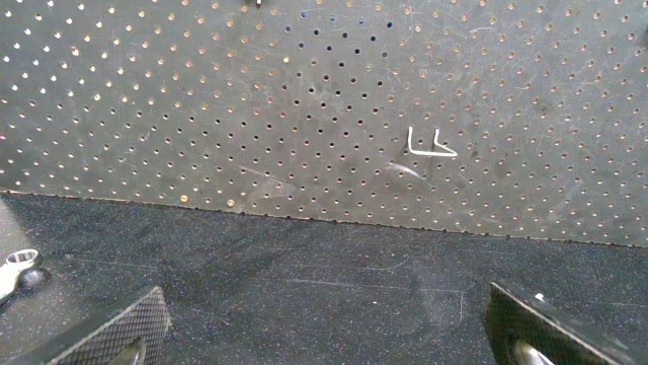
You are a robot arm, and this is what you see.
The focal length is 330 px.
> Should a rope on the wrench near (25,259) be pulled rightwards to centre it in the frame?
yes
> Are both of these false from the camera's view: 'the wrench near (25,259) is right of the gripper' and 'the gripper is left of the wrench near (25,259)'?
yes
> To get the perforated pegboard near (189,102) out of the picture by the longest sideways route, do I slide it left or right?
right
